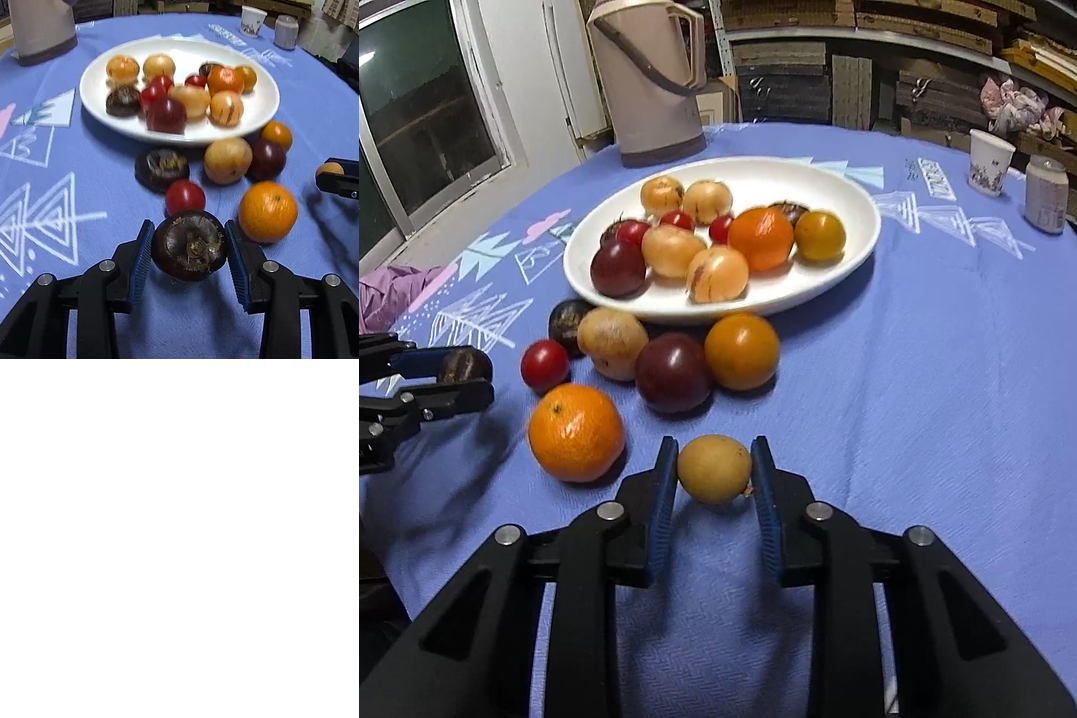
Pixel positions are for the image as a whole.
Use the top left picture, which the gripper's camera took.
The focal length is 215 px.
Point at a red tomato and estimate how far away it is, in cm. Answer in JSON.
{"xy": [185, 197], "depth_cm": 15.4}
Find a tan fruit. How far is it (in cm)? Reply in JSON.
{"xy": [228, 161], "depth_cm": 16.6}
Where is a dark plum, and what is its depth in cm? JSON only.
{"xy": [268, 159], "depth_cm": 18.0}
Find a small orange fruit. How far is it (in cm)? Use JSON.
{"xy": [276, 135], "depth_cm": 20.1}
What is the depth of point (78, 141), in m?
0.211
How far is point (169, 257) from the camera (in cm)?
9.4
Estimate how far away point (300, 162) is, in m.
0.223
